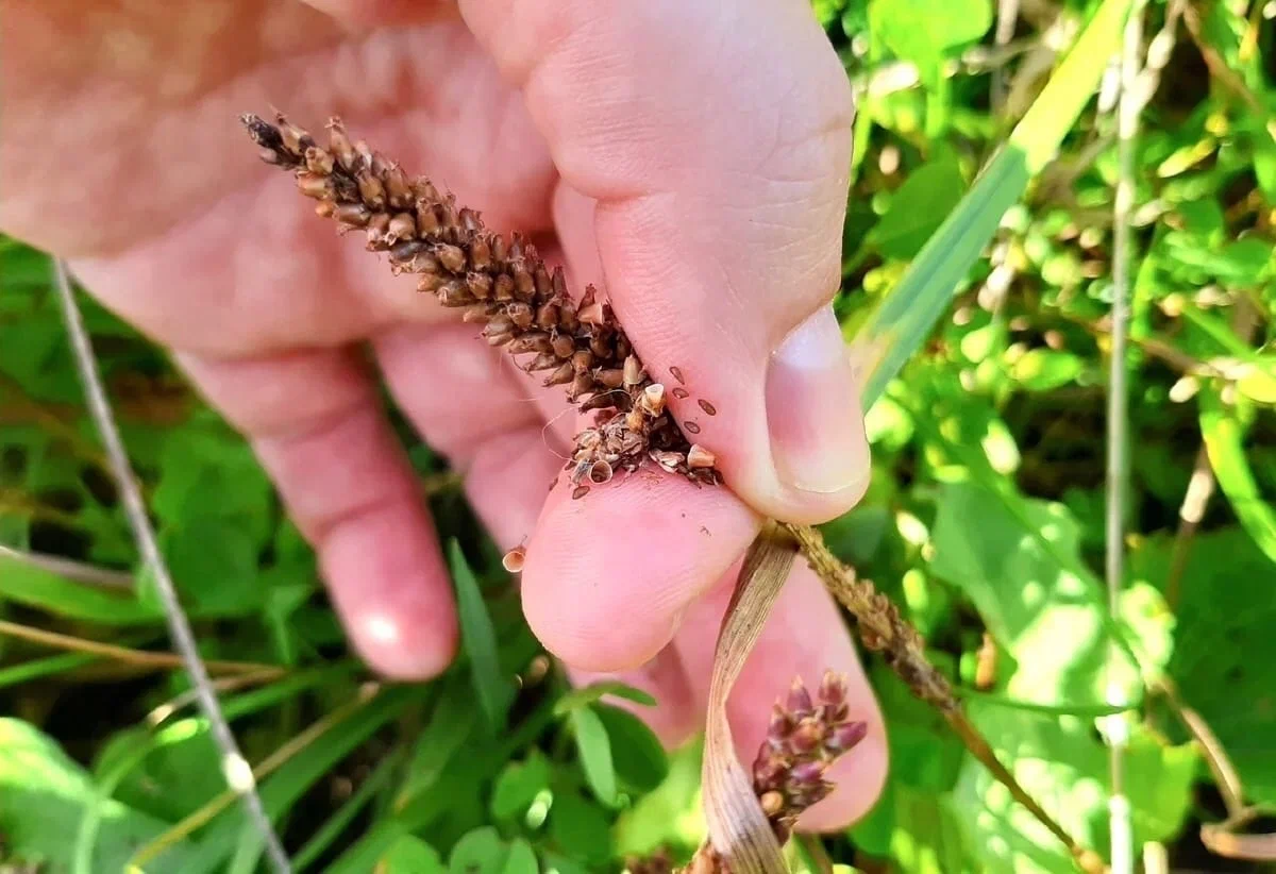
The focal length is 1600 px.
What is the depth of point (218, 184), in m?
0.21
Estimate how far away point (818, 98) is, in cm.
15.9
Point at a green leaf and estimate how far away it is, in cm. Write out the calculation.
Location: (479, 642)
Edge pixels: (453, 540), (500, 726)
Size in the image = sqrt((500 - 453)^2 + (726 - 540)^2) = 192 px
True size ≈ 2.5 cm
Distance = focal length * true size / size in the image = 1600 * 2.5 / 192 = 20.8 cm
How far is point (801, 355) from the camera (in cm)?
16.8
